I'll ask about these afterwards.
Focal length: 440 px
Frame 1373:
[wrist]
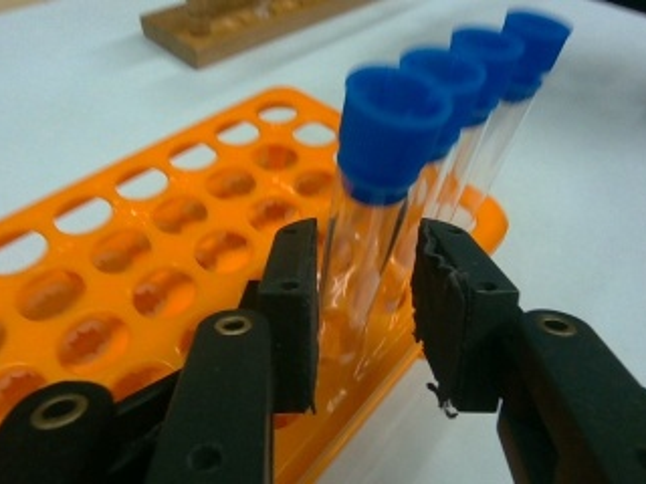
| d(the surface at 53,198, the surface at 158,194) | 0.035 metres |
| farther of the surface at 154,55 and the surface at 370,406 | The surface at 154,55 |
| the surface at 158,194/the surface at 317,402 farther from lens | The surface at 158,194 |
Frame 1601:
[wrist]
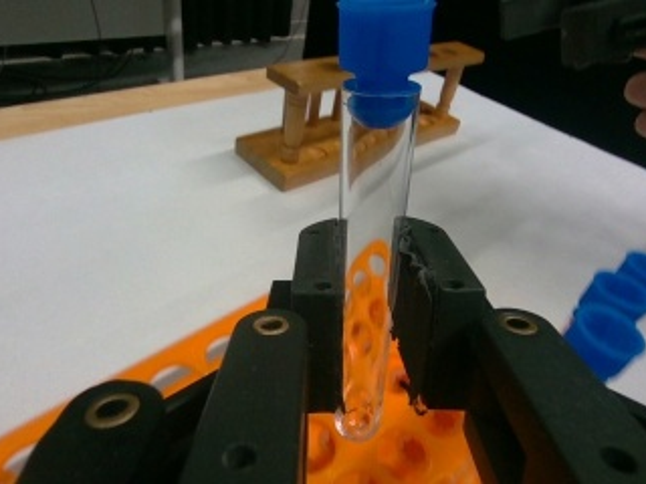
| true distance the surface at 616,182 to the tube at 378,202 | 0.477 metres |
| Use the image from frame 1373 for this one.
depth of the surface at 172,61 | 0.310 metres |
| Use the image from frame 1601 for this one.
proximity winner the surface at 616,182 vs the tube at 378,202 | The tube at 378,202 |
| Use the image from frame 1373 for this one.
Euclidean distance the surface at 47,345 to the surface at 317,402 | 0.073 metres |
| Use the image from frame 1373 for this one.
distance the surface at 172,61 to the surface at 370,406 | 0.280 metres |
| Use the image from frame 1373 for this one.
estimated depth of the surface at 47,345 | 0.116 metres |
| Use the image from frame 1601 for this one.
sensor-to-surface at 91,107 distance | 0.436 metres |
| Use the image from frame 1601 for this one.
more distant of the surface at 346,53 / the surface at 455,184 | The surface at 455,184 |
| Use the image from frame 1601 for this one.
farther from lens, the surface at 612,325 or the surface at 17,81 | The surface at 17,81 |
